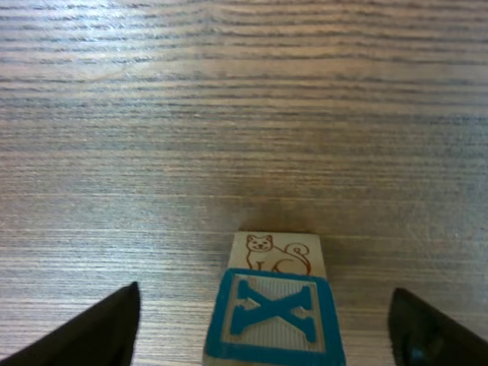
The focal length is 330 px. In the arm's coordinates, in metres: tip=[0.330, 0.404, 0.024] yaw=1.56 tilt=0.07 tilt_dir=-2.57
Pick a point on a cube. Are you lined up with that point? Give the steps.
Cube: pixel (275, 326)
Where the gripper would land: (267, 242)
Gap right in the image ≈ 0.003 m
Gap up in the image ≈ 0.009 m (as if seen from straight overhead; perspective puts the point's pixel below the landing spot)
Image right, in the arm's axes = (cos(yaw), sin(yaw)) = (cos(1.56), sin(1.56)) = (0.011, 1.000)
Image up, in the arm's axes = (-sin(yaw), cos(yaw)) = (-1.000, 0.011)
Move = gap right * image right + gap up * image up = 0.003 * (0.011, 1.000) + 0.009 * (-1.000, 0.011) = (-0.009, 0.003) m
Goal = tip + move = (0.330, 0.404) + (-0.009, 0.003) = (0.321, 0.407) m
Length of the move = sqrt((-0.009)^2 + 0.003^2) = 0.009 m
Lined up (within 0.02 m)? 0.009 < 0.02, so yes
